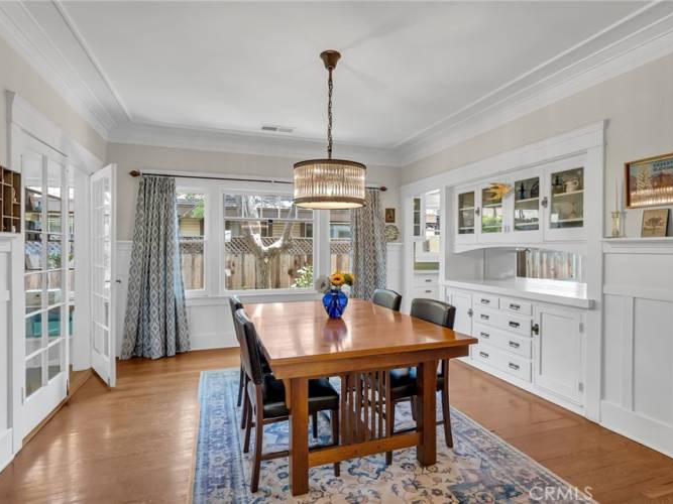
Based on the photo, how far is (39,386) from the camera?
9.28 feet

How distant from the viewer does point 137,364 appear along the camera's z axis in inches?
166

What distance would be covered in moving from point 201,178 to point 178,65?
1956 mm

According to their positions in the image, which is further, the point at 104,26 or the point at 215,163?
the point at 215,163

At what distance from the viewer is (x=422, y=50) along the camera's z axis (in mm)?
2734

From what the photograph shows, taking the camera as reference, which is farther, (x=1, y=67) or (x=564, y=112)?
(x=564, y=112)

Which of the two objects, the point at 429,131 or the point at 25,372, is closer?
the point at 25,372

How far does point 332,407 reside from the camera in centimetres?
217

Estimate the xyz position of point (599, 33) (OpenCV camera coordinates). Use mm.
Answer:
(1688, -1400, 2494)

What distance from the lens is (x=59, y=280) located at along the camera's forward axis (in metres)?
3.18

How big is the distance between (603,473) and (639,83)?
8.11 feet

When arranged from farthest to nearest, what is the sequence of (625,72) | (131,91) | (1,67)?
1. (131,91)
2. (625,72)
3. (1,67)

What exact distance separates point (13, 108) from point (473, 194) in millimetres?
3948

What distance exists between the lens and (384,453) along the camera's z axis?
2.36 metres

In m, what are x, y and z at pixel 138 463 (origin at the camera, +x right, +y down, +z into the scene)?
(-1.18, 1.26, 2.32)

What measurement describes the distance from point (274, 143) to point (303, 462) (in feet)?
12.8

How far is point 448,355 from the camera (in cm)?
216

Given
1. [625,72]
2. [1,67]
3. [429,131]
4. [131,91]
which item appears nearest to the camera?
[1,67]

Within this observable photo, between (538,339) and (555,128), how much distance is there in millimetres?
1778

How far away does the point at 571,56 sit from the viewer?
9.16 feet

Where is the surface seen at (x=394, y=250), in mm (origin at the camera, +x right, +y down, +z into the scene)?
(830, -22, 5624)

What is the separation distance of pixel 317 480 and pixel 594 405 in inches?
83.2

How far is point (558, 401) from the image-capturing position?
10.3ft
